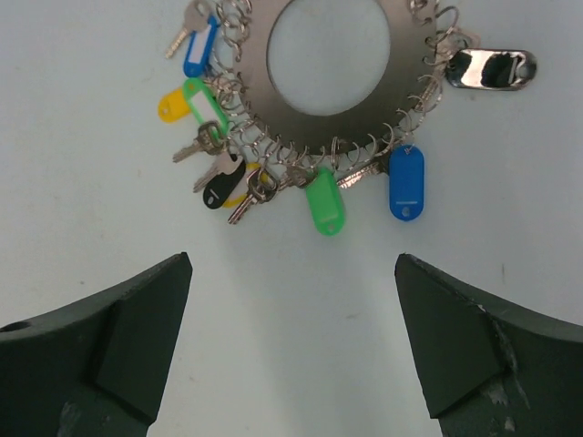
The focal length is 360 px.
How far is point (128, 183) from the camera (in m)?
0.33
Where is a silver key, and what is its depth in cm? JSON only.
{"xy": [223, 164], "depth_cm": 28.5}
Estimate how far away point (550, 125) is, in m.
0.22
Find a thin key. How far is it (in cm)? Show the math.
Position in the image: (261, 191)
Edges: (228, 219), (271, 176)
Apparent size = √((271 - 228)² + (219 - 176)²) = 61 px
Physical size ≈ 4.9 cm
Distance = focal length · physical size / apparent size = 360 · 4.9 / 61 = 28.9 cm
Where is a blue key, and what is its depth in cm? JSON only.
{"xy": [201, 40], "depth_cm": 28.2}
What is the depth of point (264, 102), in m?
0.27
